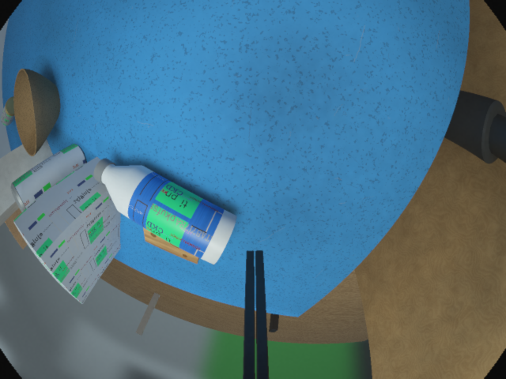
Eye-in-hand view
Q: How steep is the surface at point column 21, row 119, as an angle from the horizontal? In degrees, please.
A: 68 degrees
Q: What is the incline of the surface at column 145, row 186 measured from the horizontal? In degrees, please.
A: 68 degrees
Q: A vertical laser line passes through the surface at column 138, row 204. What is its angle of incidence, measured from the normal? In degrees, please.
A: 30 degrees
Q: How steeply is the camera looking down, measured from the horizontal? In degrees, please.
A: 58 degrees
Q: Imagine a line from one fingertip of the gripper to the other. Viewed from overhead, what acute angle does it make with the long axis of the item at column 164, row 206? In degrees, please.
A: 28 degrees
